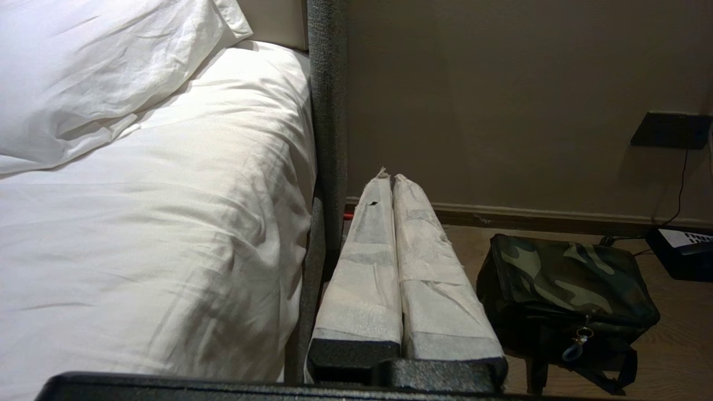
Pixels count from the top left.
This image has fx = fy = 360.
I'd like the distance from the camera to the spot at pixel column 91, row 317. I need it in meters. Its depth is about 0.243 meters.
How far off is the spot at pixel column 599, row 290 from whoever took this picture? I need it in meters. It's 0.753 meters away.
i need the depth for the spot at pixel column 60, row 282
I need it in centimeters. Roughly 25.9 centimeters.
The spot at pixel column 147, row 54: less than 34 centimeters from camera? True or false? False
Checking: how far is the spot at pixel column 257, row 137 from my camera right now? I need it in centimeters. Close to 44.3 centimeters.
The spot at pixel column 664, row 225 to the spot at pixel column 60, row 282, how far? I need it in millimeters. Around 1383 millimeters.
